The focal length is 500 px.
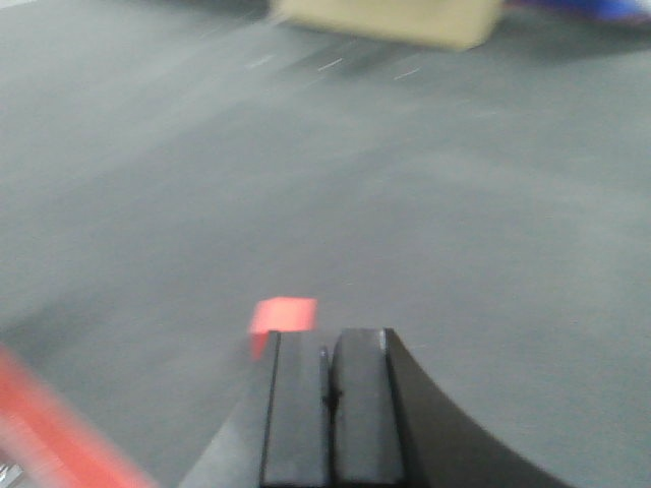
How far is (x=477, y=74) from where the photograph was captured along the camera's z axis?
0.867m

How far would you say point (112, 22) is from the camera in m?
1.147

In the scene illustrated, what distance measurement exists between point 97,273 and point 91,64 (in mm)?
618

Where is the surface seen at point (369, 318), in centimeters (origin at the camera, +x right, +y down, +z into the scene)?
(3.8, 7.8, 43.0)

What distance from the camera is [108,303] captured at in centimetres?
45.2

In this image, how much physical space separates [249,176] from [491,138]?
1.096ft

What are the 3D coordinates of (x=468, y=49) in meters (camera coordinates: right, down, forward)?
(0.273, -0.340, 0.960)

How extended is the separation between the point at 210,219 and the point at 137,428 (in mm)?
248

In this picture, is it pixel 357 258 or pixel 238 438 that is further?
pixel 357 258

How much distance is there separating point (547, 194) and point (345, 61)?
0.493 metres

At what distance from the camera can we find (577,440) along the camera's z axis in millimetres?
339

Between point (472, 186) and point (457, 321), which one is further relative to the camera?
point (472, 186)

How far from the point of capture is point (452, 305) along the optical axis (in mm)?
441

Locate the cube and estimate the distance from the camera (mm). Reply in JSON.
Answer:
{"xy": [283, 314], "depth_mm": 393}

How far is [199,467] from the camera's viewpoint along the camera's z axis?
0.075 metres

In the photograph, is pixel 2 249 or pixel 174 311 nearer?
pixel 174 311

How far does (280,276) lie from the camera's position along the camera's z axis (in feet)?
1.556

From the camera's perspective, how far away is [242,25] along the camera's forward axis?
3.635 feet
